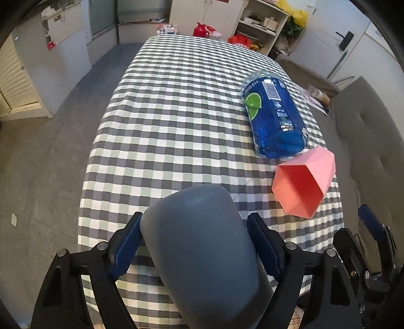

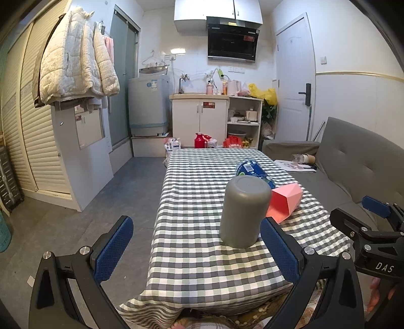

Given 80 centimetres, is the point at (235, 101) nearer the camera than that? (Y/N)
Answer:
N
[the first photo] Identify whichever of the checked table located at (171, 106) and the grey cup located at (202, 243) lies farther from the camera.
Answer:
The checked table
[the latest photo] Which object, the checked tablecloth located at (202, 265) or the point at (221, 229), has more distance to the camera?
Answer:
The point at (221, 229)
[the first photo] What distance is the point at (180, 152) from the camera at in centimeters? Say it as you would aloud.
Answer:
Seventeen centimetres
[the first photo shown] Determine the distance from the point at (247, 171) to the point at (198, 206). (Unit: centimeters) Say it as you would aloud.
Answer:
Eleven centimetres
